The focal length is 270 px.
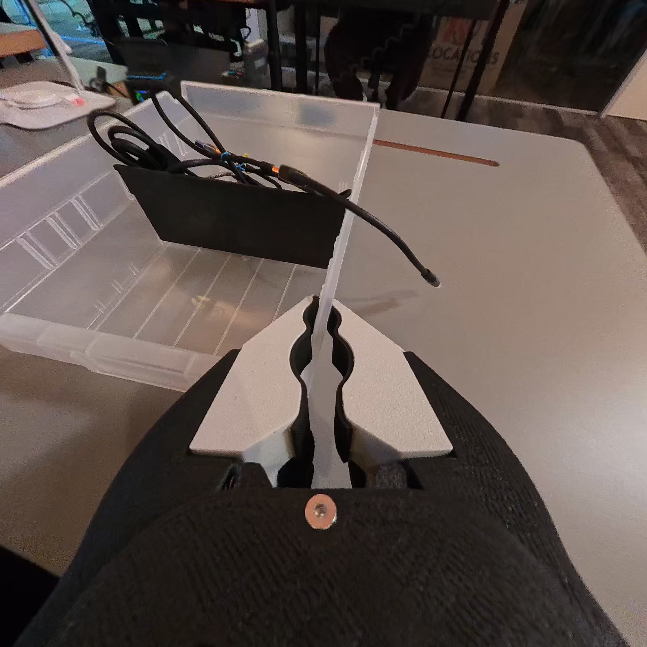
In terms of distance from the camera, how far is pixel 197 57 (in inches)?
21.19

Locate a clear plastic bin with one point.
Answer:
[280,108]

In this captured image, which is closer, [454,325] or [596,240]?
[454,325]

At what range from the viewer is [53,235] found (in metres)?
0.200

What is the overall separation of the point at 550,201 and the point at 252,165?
404 millimetres

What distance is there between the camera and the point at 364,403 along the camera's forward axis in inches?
3.01

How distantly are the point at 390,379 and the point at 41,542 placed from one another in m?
0.207

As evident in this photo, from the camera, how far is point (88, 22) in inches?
117.70

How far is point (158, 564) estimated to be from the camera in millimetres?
44

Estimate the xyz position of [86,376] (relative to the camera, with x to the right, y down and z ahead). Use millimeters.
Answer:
(-175, 39, 200)

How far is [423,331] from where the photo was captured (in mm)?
235

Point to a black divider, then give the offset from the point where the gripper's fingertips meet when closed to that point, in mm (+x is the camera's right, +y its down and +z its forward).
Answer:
(238,224), offset (-69, -67, 68)

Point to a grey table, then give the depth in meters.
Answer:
(490,280), 0.276 meters

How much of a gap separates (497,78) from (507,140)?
3.524m

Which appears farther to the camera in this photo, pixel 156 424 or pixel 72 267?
pixel 72 267

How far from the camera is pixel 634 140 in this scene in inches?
94.10

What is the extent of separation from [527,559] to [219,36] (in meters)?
3.044

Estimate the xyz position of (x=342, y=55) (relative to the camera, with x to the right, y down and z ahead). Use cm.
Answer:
(10.7, -148.2, 150.2)

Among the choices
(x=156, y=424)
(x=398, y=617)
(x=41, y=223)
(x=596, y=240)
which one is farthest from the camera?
(x=596, y=240)

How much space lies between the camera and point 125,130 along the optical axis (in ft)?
0.677
